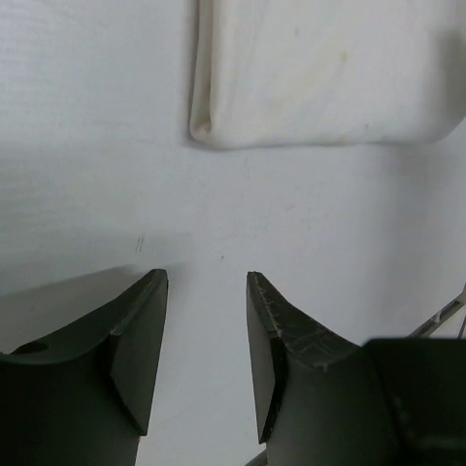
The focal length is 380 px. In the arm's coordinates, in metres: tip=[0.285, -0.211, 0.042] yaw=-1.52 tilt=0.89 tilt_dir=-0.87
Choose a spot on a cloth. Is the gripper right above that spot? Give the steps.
Cloth: at (294, 72)
Spot straight below the gripper: (161, 256)
Error right in the picture ≈ 0.075 m
Error up in the picture ≈ 0.076 m
Picture right, in the arm's axes = (cos(yaw), sin(yaw)) = (cos(-1.52), sin(-1.52)) = (0.051, -0.999)
Picture up, in the arm's axes = (-sin(yaw), cos(yaw)) = (0.999, 0.051)
Move = error right × picture right + error up × picture up = 0.075 × (0.051, -0.999) + 0.076 × (0.999, 0.051) = (0.080, -0.071) m
Target = tip + move = (0.285, -0.211) + (0.080, -0.071) = (0.365, -0.282) m
Distance to move = √(0.080² + (-0.071)²) = 0.107 m
Lined up (within 0.02 m)? 0.107 ≥ 0.02, so no
